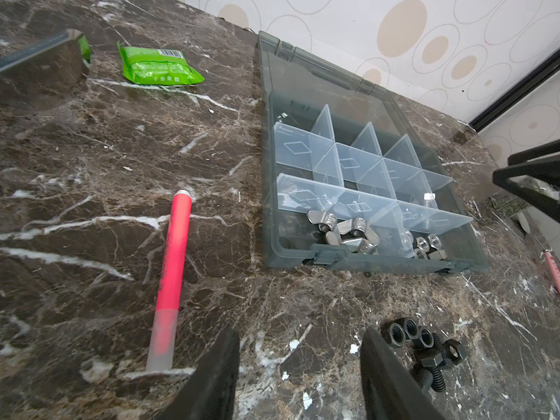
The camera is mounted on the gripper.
- pixel column 540, row 375 distance from lens: 297 millimetres
- camera depth of pixel column 200, row 99: 306 millimetres
- camera-to-pixel column 98, row 30 distance: 300 millimetres
- depth at pixel column 191, row 379: 71 millimetres
- range pixel column 53, row 291 to pixel column 540, row 375: 554 millimetres
